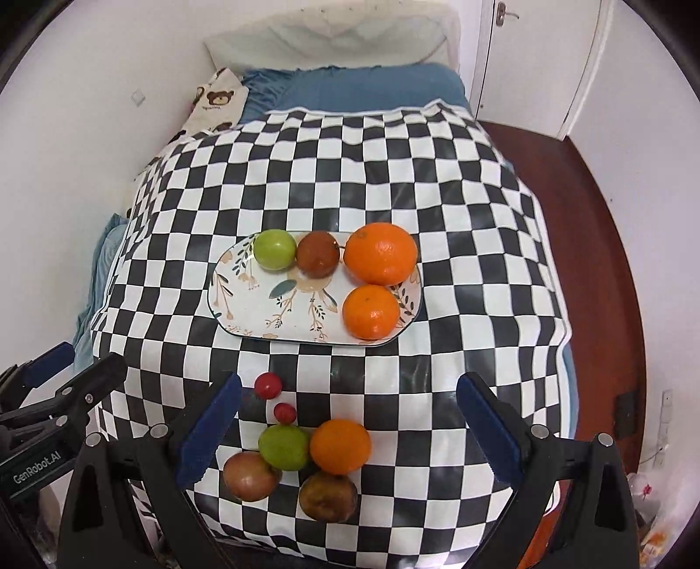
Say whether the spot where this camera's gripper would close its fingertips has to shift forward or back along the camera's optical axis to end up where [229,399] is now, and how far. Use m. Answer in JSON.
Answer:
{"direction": "back", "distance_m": 0.039}

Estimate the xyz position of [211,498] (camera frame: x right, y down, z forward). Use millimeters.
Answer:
(-183, 271, 250)

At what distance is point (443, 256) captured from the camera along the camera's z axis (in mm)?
334

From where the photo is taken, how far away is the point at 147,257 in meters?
0.335

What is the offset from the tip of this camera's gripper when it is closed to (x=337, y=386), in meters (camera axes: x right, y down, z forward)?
(-0.012, 0.061, 0.152)

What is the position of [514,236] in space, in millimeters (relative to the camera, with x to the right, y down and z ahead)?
(233, -85, 320)

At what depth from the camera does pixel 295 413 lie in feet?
0.895

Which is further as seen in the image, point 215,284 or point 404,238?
point 215,284

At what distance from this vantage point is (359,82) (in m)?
1.046

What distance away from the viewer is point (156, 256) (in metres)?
0.338

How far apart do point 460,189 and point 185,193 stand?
43.6 cm

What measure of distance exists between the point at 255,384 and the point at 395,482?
7.47 inches

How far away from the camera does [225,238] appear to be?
362mm

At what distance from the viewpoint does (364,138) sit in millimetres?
388

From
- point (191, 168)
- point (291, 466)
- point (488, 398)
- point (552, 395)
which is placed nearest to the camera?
point (488, 398)

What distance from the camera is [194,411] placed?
71 mm

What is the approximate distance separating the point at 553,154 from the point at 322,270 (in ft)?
6.878

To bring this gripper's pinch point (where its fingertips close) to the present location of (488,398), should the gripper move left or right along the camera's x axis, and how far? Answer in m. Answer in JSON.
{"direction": "right", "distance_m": 0.048}

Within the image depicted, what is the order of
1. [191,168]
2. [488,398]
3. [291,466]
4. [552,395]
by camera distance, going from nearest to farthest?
[488,398] → [291,466] → [552,395] → [191,168]

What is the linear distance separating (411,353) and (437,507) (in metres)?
0.189

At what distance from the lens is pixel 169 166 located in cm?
37.2

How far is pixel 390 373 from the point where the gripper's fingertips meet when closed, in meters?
0.167

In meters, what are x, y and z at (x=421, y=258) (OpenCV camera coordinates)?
(0.096, -0.049, 0.343)

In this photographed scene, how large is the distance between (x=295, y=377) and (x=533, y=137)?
2.231m

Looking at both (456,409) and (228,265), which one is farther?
(228,265)

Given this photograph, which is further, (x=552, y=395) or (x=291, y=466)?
(x=552, y=395)

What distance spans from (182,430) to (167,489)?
0.076 ft
